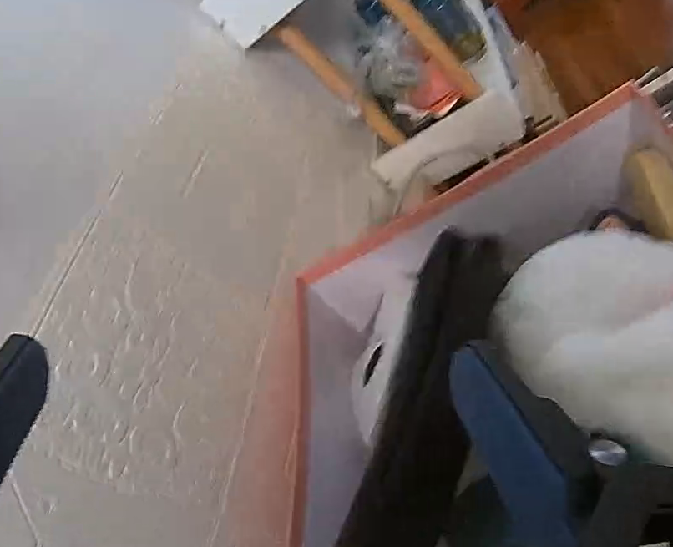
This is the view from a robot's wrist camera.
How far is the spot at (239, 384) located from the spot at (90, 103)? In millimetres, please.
258 mm

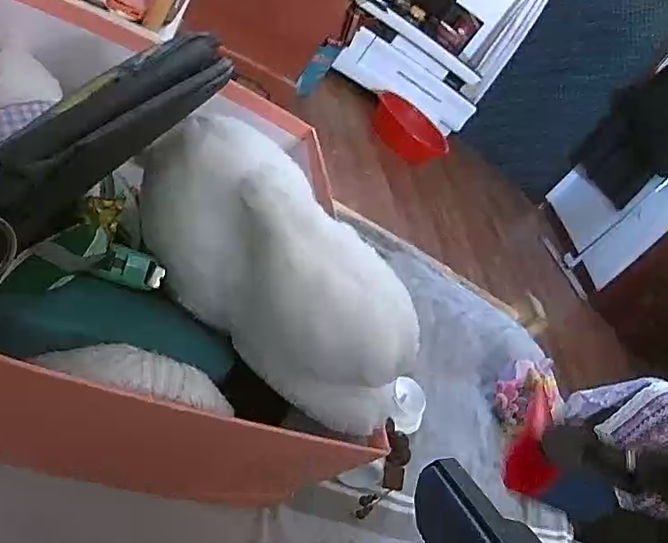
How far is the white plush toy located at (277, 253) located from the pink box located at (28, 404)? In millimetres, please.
124 mm

